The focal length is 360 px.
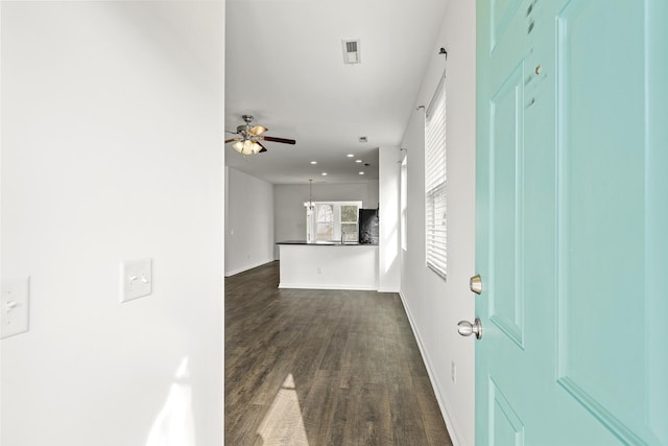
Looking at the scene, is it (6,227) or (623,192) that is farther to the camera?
(6,227)

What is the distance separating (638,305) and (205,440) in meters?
1.56

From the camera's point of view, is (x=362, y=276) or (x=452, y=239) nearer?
(x=452, y=239)

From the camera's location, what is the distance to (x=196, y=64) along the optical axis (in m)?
1.37

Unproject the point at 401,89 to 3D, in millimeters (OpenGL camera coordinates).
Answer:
(671, 1332, -3576)

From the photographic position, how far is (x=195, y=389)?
137 cm

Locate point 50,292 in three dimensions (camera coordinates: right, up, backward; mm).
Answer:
(-639, -158, -810)

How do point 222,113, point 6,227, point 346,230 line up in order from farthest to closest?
point 346,230 > point 222,113 > point 6,227

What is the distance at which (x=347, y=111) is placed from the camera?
4.25 m

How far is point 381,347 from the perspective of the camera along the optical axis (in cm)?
353

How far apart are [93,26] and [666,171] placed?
1181 mm

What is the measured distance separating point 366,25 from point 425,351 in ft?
8.61

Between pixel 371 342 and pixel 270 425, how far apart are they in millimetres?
1715

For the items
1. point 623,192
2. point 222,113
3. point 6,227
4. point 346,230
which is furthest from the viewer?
point 346,230

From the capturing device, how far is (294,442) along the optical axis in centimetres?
198

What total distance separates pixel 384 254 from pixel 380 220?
1.91ft

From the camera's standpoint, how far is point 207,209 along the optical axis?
1.43 metres

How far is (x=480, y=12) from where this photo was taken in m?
1.01

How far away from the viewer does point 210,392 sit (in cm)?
148

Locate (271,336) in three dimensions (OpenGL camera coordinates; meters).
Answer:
(-0.67, -1.23, -3.87)

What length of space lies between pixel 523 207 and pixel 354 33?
2.25 metres

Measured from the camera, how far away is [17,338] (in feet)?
2.43

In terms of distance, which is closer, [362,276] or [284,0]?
[284,0]
